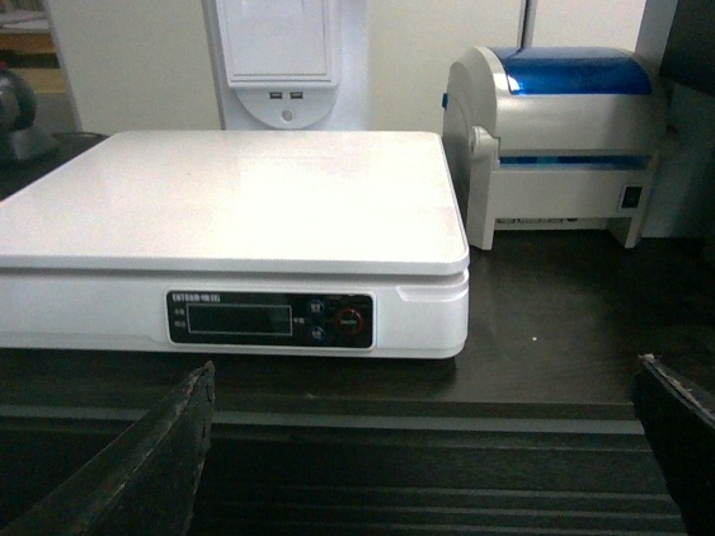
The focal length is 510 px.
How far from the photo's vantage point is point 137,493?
0.236 ft

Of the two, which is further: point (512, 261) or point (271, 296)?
point (512, 261)

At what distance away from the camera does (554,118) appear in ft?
1.433

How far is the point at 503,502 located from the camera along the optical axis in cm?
37.9

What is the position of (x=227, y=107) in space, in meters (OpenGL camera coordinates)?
(-0.159, 0.197, -0.633)

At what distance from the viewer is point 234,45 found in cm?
55.5

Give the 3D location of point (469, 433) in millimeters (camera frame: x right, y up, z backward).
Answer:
(76, -113, -348)

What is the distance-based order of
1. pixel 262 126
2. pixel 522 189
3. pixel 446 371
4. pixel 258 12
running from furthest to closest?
pixel 262 126, pixel 258 12, pixel 522 189, pixel 446 371

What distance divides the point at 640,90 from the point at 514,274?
7.54 inches

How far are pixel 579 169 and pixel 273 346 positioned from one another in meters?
0.314

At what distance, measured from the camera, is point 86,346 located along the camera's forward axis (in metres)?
0.353

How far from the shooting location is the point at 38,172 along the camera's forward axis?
735 millimetres

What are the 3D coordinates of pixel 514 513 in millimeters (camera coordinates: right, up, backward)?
(119, -186, -385)

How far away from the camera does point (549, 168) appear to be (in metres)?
0.460

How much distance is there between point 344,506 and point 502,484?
0.384ft

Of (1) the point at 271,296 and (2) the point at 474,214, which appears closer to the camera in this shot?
(1) the point at 271,296

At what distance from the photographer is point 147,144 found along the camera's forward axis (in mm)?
534

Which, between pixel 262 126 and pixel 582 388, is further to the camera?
pixel 262 126

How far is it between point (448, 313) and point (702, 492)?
0.819 feet

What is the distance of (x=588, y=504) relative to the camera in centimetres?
37.7

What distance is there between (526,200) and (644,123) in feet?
0.383

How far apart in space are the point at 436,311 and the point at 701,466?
249 millimetres

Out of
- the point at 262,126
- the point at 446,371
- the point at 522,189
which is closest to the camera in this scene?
the point at 446,371
